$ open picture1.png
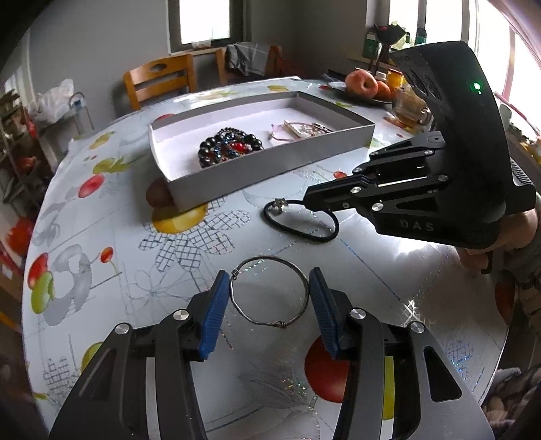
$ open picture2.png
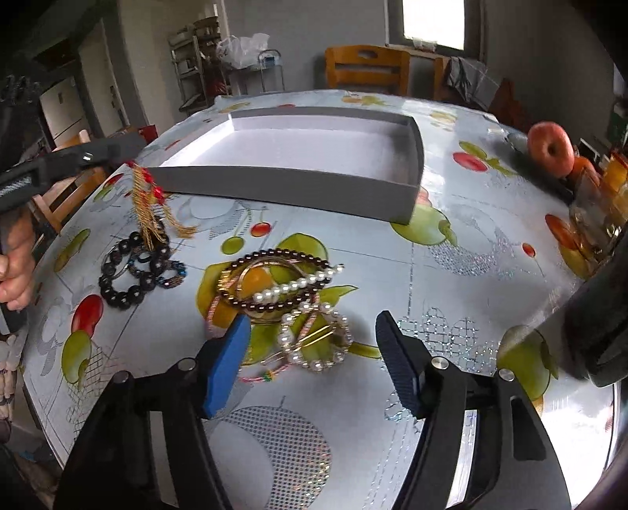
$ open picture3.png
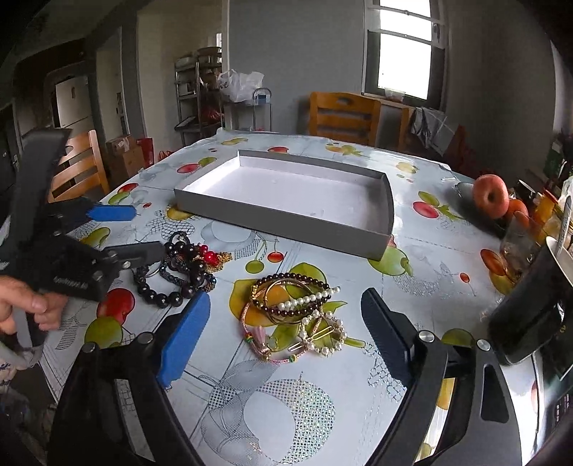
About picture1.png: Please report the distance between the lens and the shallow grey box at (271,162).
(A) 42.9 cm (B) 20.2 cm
B
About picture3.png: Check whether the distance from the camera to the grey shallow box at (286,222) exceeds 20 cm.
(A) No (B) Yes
B
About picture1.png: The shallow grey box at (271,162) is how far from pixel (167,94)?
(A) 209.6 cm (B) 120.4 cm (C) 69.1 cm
B
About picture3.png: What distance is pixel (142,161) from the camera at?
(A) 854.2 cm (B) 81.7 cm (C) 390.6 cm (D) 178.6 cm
D
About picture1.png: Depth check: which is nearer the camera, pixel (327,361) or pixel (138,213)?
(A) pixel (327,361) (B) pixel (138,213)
A
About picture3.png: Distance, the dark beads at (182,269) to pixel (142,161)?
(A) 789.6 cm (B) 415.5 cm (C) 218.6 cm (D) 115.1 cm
C
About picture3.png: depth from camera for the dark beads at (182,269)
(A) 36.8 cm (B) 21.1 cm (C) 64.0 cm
B
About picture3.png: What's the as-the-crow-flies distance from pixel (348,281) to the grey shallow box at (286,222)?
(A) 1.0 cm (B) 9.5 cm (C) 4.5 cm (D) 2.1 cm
B
